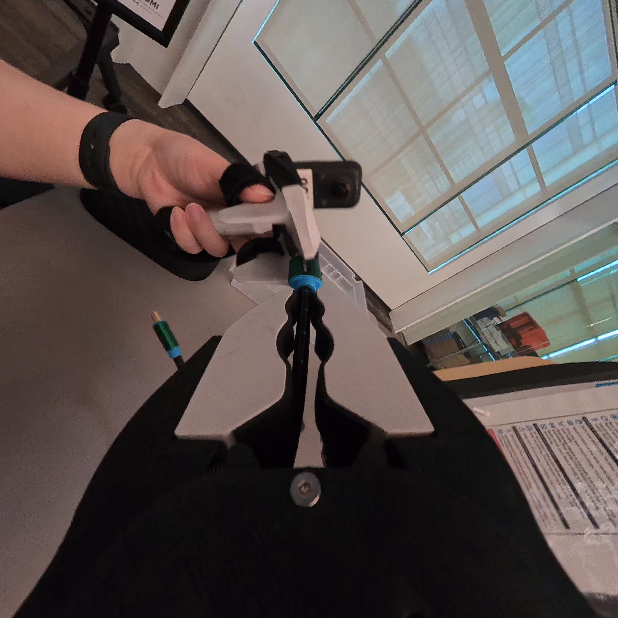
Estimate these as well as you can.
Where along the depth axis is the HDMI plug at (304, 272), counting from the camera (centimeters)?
approximately 15 cm

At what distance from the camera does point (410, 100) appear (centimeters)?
approximately 230 cm

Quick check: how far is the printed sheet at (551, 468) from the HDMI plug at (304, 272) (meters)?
approximately 0.43 m

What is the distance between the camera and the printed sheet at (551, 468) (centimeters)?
approximately 34 cm

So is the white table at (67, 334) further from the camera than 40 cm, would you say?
no

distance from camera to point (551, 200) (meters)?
approximately 2.76 m

